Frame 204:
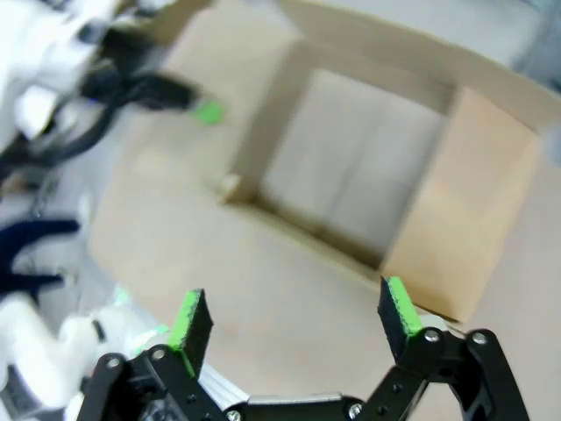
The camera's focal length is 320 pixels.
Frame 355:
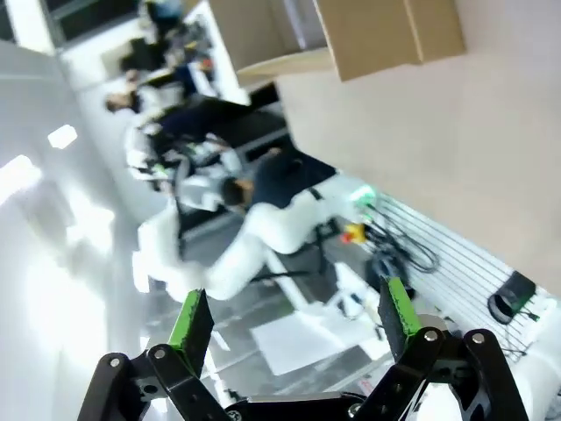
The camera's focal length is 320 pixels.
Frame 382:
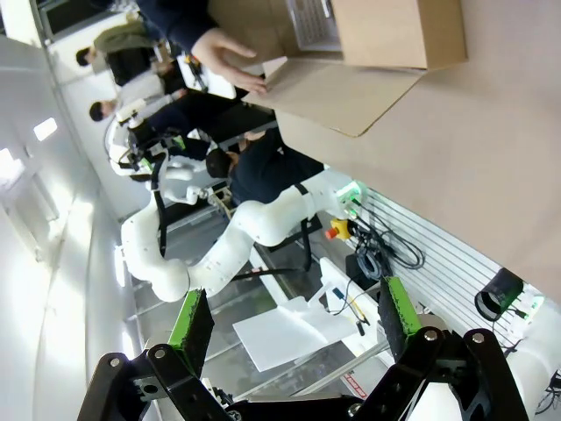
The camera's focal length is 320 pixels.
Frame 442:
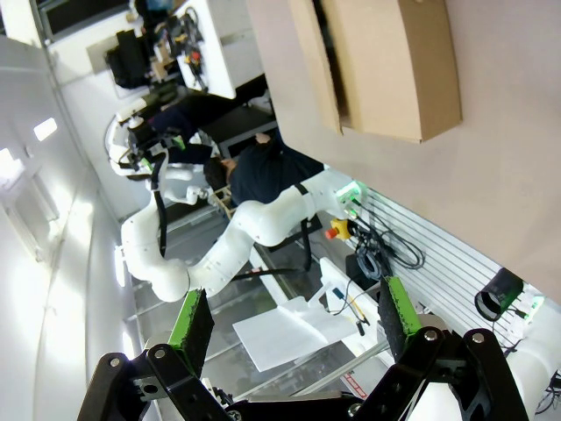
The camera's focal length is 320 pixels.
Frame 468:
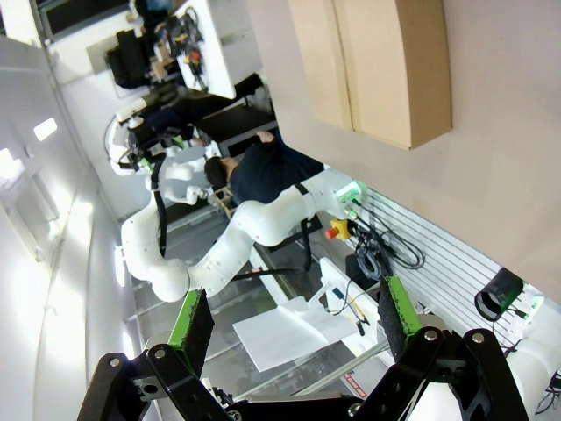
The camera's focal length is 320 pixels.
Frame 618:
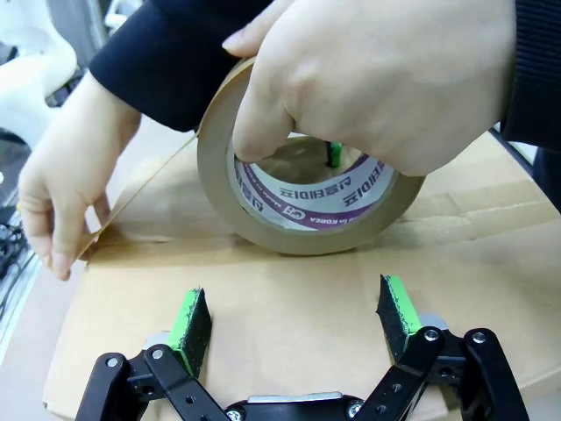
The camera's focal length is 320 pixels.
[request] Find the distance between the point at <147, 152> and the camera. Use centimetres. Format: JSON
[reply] {"estimate_cm": 52.7}
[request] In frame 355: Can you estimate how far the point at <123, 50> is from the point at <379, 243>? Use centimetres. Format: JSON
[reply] {"estimate_cm": 579.7}
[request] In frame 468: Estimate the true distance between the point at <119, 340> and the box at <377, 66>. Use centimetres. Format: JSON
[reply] {"estimate_cm": 398.4}
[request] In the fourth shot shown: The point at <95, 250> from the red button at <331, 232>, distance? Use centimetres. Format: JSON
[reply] {"estimate_cm": 404.5}
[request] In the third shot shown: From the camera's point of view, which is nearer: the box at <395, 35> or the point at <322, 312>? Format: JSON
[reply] {"estimate": "box at <395, 35>"}
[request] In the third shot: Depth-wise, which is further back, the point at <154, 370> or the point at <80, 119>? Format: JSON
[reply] {"estimate": "point at <80, 119>"}
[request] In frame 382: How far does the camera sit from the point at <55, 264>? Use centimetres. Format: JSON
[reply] {"estimate_cm": 253.8}
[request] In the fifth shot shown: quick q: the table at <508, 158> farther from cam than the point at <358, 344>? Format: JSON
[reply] {"estimate": false}
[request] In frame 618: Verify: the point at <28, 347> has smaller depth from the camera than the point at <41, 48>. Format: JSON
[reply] {"estimate": true}
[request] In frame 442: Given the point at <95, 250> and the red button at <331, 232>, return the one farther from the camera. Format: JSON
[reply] {"estimate": "point at <95, 250>"}
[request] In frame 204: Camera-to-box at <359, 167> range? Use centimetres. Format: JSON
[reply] {"estimate_cm": 45.9}
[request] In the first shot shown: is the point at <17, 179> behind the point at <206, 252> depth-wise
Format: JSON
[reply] {"estimate": true}
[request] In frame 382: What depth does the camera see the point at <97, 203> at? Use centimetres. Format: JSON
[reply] {"estimate_cm": 507.5}
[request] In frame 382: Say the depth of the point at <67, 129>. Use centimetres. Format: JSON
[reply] {"estimate_cm": 458.9}
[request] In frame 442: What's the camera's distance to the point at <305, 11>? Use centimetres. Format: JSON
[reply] {"estimate_cm": 44.1}
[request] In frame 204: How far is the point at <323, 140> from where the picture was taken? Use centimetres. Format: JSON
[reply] {"estimate_cm": 47.9}
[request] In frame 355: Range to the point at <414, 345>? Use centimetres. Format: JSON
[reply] {"estimate_cm": 9.2}
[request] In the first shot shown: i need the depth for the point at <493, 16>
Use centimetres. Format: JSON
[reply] {"estimate_cm": 39.1}
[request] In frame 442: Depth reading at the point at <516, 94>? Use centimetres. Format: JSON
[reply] {"estimate_cm": 30.9}
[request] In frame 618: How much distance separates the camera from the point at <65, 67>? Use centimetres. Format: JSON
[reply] {"estimate_cm": 51.0}
